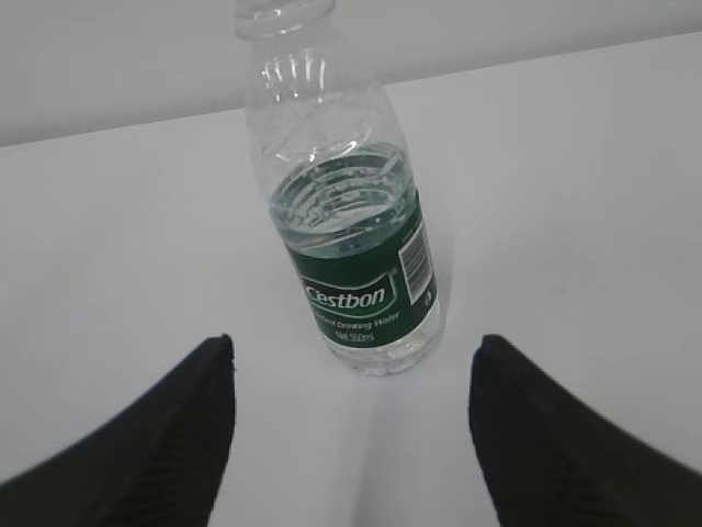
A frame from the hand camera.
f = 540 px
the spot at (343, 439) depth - 0.225 m
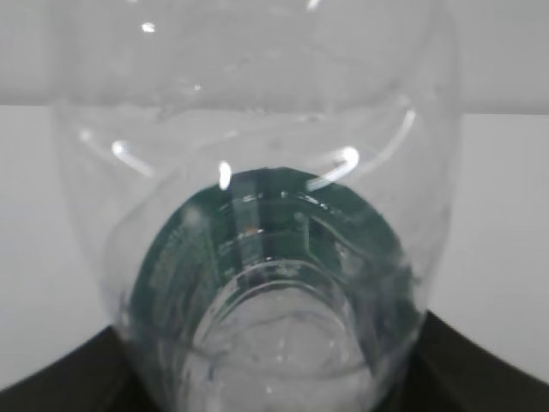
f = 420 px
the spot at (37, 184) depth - 0.323 m
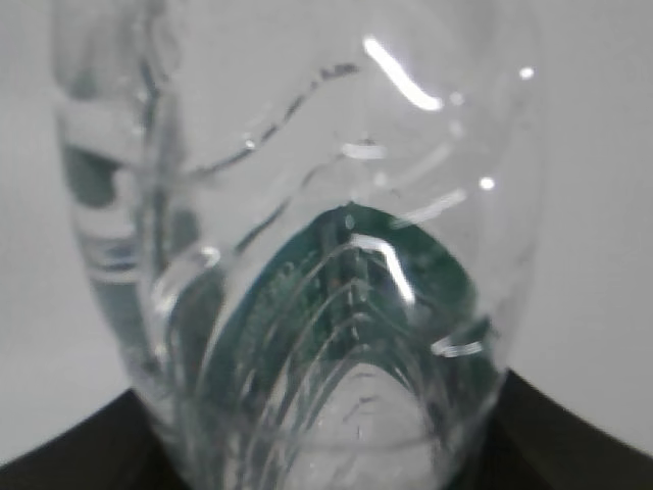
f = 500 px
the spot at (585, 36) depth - 0.292 m
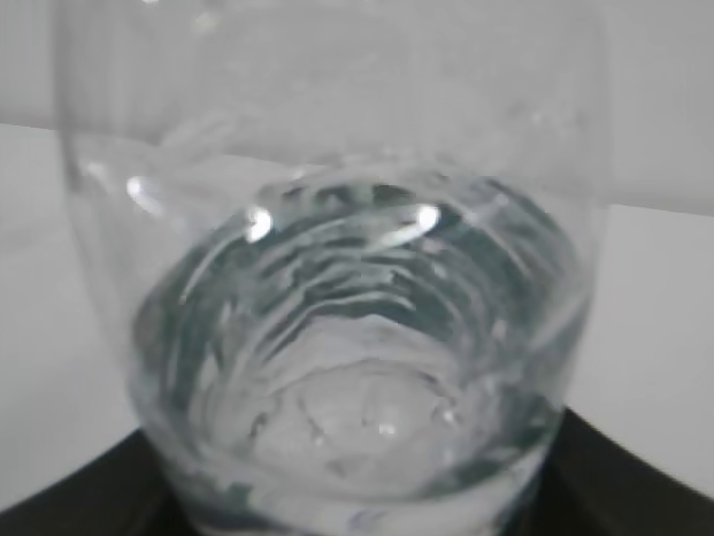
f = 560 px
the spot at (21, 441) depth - 0.313 m
